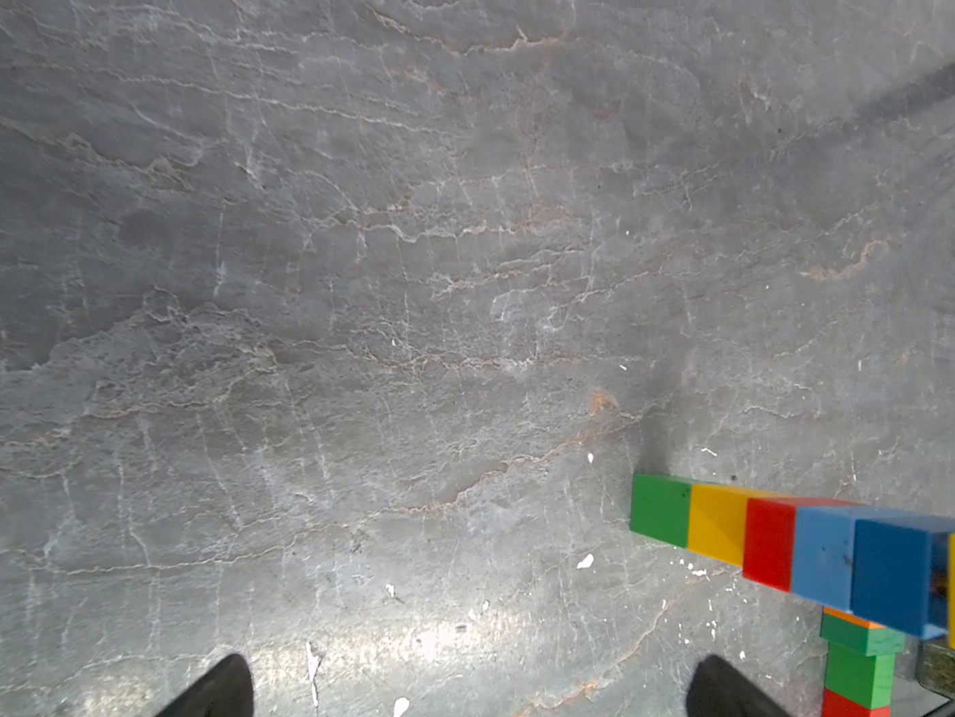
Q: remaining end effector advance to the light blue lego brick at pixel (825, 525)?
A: To be level with the light blue lego brick at pixel (825, 525), the gripper must still advance 0.069 meters.
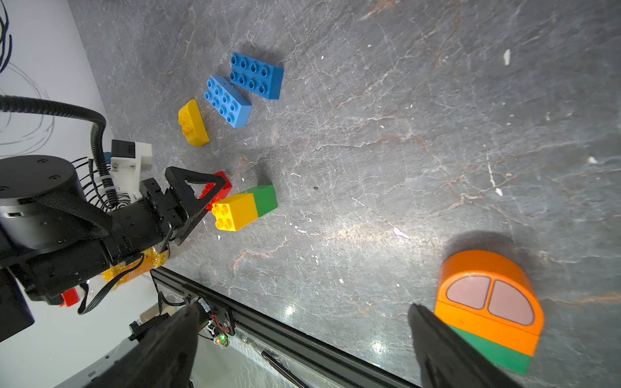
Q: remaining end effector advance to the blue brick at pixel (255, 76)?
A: To be level with the blue brick at pixel (255, 76), the gripper must still advance 0.211 meters.
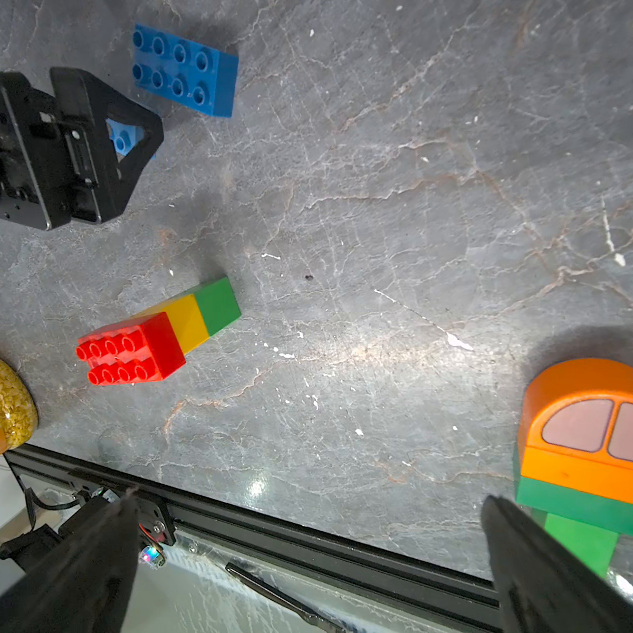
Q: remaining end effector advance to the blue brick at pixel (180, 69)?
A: To be level with the blue brick at pixel (180, 69), the gripper must still advance 0.186 meters.
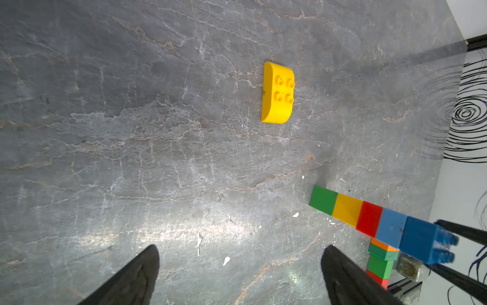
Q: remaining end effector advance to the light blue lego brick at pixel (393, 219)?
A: To be level with the light blue lego brick at pixel (393, 219), the gripper must still advance 0.062 meters.
